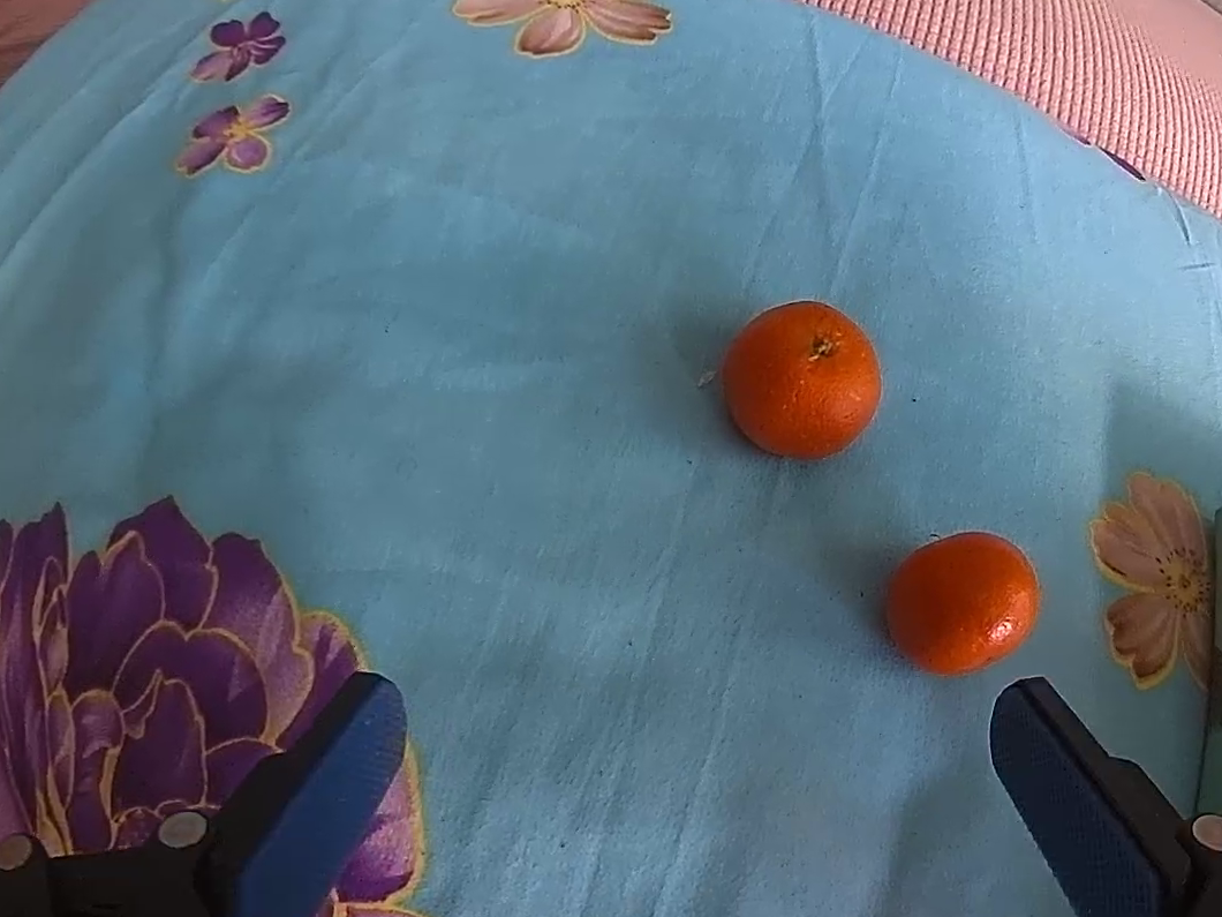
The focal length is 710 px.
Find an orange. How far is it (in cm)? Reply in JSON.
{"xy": [798, 374], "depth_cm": 15.9}
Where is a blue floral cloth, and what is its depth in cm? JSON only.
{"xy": [311, 317], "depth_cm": 16.8}
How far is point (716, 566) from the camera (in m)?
0.16
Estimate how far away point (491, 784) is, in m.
0.13
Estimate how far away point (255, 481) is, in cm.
14.8
